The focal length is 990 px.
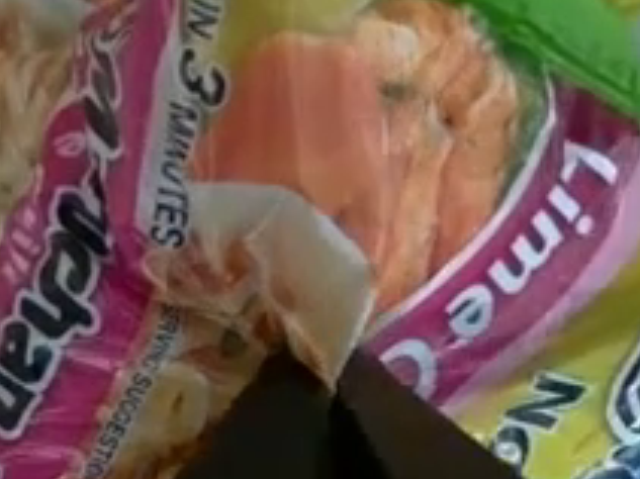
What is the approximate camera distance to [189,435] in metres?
0.105

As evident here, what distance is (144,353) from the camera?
10.6 centimetres

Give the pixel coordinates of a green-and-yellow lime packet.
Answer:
(147, 137)

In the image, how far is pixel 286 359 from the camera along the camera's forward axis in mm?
102

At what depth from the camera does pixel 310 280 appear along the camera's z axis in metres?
0.097

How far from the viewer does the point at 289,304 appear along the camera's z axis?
0.323ft

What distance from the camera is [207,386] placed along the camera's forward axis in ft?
0.343

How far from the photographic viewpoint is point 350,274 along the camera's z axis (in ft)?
0.313
